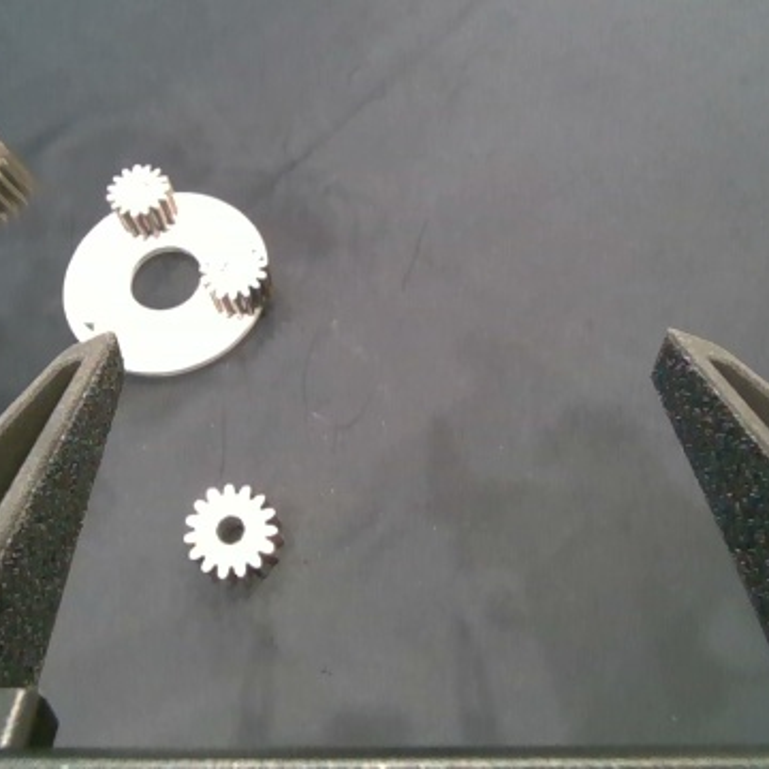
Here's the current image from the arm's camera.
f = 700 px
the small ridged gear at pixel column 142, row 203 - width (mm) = 40
